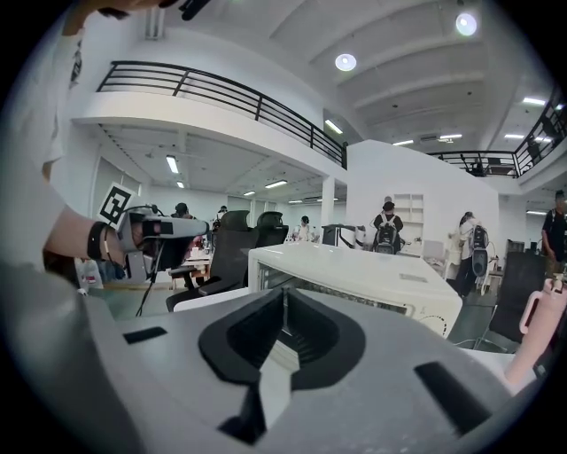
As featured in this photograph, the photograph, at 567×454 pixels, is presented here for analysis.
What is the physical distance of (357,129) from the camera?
4106 millimetres

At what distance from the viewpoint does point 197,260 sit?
165.6 cm

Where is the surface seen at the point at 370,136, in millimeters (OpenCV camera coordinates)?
(3498, -3485, 4286)

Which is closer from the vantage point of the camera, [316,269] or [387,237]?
[316,269]

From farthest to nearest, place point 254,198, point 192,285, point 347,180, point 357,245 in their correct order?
point 254,198 → point 347,180 → point 357,245 → point 192,285

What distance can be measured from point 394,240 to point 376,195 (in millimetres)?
1574

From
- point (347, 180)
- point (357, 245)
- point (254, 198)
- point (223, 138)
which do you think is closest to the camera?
point (223, 138)

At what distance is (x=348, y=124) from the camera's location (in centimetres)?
393.3

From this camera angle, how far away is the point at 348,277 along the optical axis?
7.48 inches

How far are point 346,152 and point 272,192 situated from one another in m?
3.212

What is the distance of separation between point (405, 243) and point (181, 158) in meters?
5.930

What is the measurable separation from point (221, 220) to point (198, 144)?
2404 millimetres

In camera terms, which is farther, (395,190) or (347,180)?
(347,180)

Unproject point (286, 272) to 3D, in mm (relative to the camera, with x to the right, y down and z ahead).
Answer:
(4, 104, 259)

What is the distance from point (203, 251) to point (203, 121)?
6.539 feet

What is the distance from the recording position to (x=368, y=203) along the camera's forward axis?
10.648 feet

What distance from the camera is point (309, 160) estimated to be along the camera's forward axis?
288.6cm

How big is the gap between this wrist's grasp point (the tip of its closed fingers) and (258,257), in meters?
0.217

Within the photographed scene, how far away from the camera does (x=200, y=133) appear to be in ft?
5.599

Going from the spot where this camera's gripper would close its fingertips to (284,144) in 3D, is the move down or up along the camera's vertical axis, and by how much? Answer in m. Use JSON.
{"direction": "up", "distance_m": 1.603}

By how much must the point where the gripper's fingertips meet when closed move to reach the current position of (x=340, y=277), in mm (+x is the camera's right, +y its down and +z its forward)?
(95, 34, 84)

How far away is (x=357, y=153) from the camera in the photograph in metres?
3.510

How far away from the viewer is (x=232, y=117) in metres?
1.791

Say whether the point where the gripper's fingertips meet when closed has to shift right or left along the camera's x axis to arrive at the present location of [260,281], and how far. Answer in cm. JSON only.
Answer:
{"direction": "left", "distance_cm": 5.7}

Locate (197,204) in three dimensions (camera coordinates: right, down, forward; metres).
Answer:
(-3.713, -0.733, 5.000)

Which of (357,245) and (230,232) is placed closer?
(230,232)

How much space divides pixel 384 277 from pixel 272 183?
15.555 feet
